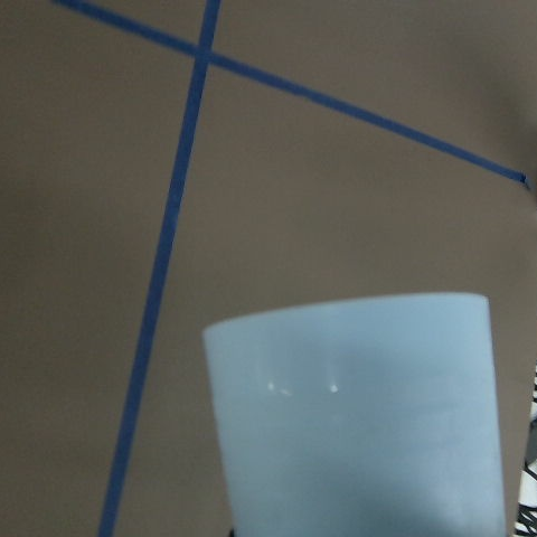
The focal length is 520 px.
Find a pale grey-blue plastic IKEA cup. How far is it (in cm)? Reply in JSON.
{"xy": [357, 405], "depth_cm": 10.9}
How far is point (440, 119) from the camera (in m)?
0.482
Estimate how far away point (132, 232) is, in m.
0.344
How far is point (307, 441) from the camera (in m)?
0.109
